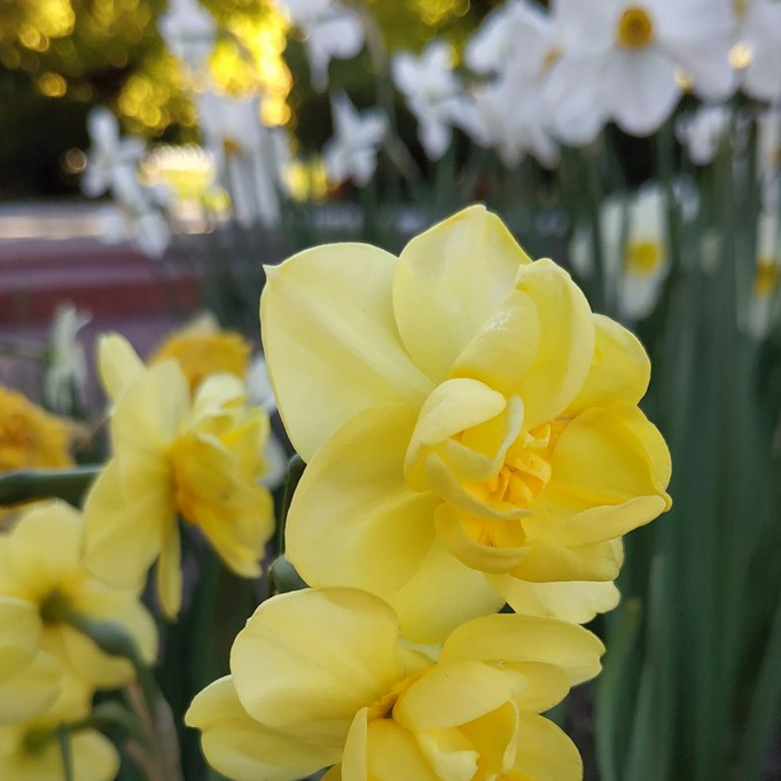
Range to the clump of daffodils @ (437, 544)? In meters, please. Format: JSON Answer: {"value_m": 0.249}
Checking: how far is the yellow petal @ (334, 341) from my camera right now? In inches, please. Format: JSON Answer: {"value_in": 9.4}
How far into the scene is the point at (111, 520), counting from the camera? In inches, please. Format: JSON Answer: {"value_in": 13.9}
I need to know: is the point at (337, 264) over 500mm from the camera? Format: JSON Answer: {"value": false}
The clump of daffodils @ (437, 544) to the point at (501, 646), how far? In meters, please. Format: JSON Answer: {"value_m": 0.020}
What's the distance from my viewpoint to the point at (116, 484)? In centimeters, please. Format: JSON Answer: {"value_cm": 35.0}
